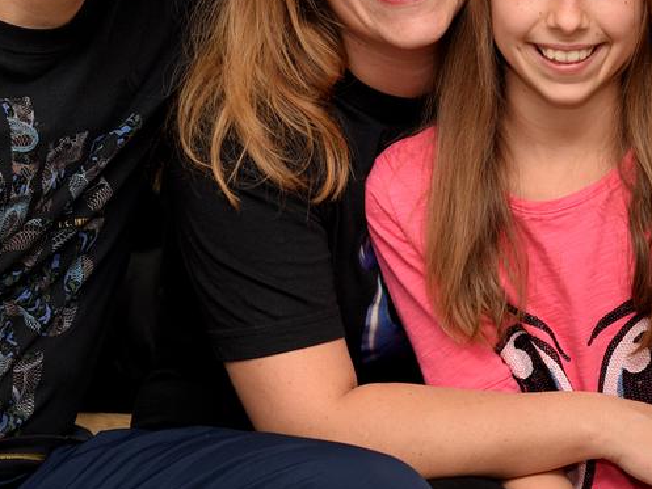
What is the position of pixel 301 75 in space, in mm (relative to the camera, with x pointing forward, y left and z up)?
(1742, 26, 176)

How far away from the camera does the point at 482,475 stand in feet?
5.46

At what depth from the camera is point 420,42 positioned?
1.71m

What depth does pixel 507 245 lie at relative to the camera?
1700 mm

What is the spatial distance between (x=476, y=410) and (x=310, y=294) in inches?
8.1

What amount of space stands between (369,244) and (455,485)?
285 mm

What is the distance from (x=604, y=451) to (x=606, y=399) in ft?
0.17

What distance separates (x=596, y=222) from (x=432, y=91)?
0.79ft

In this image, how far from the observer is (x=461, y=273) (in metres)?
1.68

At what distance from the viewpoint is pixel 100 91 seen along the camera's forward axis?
1.74 meters

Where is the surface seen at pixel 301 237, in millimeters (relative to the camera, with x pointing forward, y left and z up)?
(1702, 25, 7)

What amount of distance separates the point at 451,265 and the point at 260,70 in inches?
11.0

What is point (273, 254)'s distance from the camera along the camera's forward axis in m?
1.70

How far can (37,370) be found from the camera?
5.73 feet

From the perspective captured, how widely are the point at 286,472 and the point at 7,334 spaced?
350 mm

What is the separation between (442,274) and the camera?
5.52ft

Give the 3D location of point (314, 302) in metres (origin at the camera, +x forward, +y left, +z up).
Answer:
(1.70, 0.01, -0.06)

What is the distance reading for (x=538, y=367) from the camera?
1715 millimetres
